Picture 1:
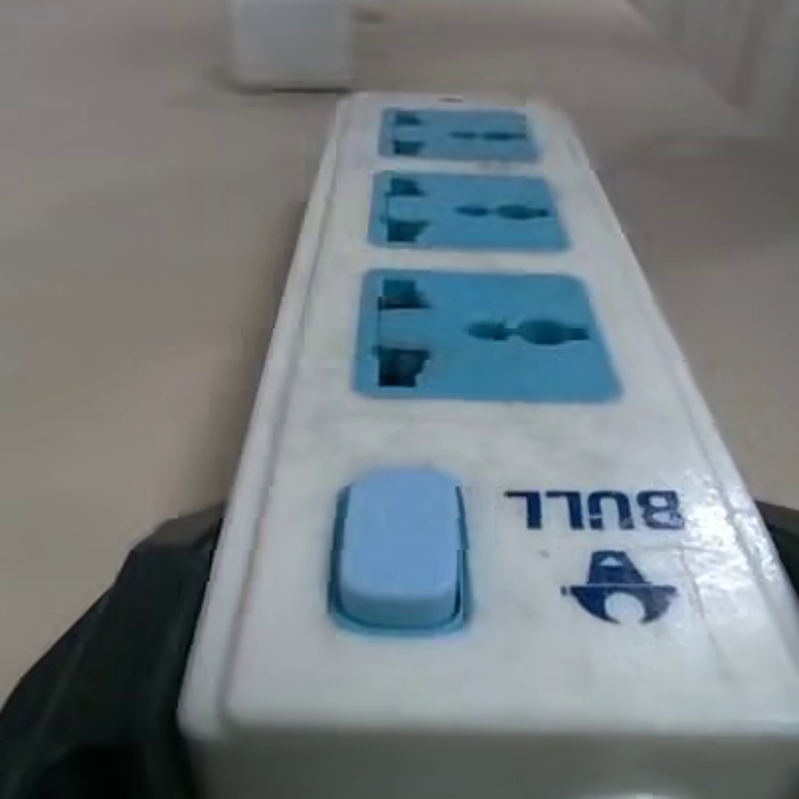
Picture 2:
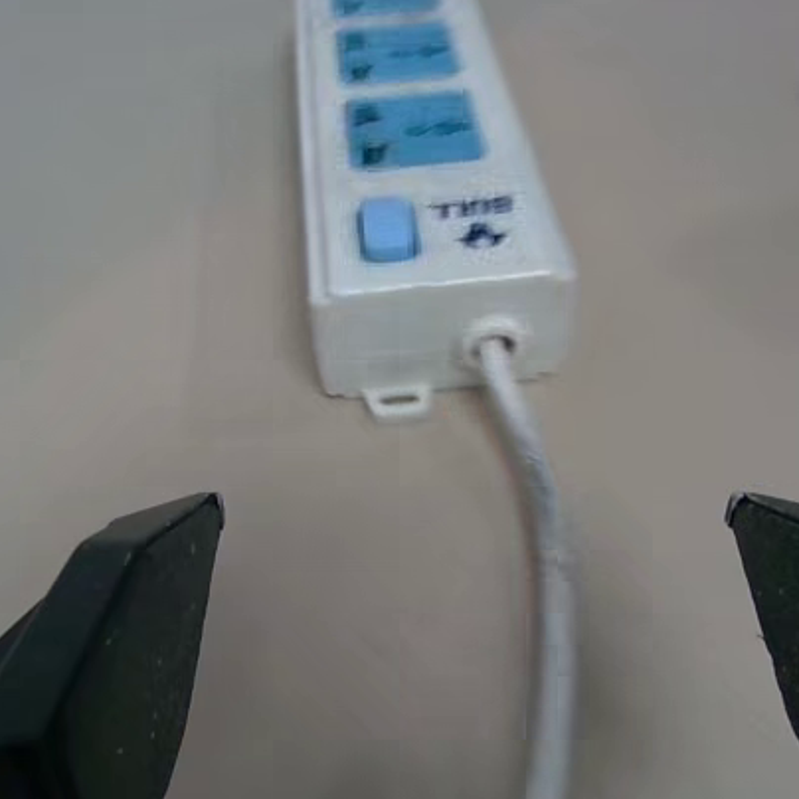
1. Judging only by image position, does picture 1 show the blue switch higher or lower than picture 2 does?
lower
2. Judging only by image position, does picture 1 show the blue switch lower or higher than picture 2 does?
lower
